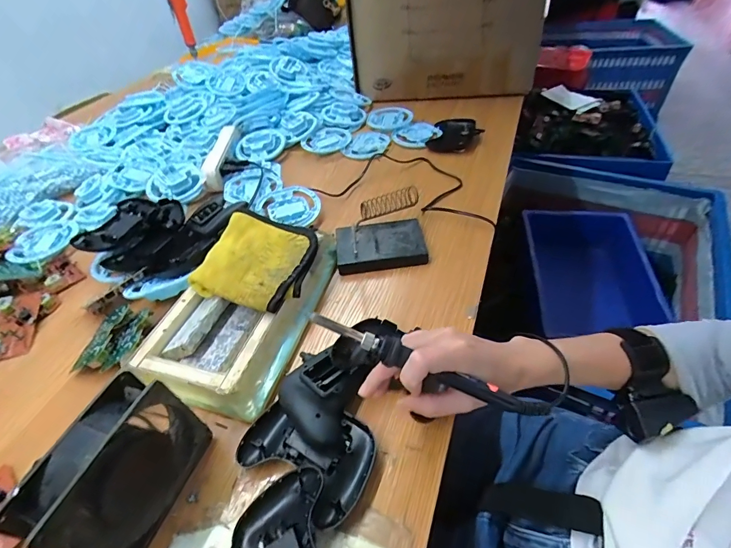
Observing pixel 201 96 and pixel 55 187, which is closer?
pixel 55 187

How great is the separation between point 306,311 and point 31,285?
42.5cm

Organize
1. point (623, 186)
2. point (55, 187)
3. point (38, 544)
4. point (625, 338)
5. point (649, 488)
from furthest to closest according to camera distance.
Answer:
point (623, 186), point (55, 187), point (625, 338), point (649, 488), point (38, 544)

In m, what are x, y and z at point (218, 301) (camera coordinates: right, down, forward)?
(-0.177, 0.033, 0.461)

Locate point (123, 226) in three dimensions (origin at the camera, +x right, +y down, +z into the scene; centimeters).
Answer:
(-37.0, -7.3, 58.6)

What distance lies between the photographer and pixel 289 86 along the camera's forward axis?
0.97 m

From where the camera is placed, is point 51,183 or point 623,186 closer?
point 51,183

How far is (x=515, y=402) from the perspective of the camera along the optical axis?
29.4 cm

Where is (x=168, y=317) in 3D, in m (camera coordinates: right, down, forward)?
(-0.239, 0.053, 0.466)

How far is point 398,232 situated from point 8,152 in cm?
99.2

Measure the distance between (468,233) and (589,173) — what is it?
995 mm

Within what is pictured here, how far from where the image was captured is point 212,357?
17.20 inches

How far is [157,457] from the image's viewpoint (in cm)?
34.2

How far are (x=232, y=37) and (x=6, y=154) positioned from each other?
89.9 centimetres

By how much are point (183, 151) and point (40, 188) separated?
266mm

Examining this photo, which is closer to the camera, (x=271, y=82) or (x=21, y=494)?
(x=21, y=494)

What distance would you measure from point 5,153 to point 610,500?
1.30m

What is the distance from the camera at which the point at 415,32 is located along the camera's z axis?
875 mm

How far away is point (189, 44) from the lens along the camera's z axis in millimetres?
1195

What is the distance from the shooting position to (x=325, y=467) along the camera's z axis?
0.35 m

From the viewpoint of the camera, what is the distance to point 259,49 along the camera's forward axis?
1.13 m

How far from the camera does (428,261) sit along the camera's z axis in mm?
543

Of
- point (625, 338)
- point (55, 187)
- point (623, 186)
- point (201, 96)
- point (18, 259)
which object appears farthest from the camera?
point (623, 186)
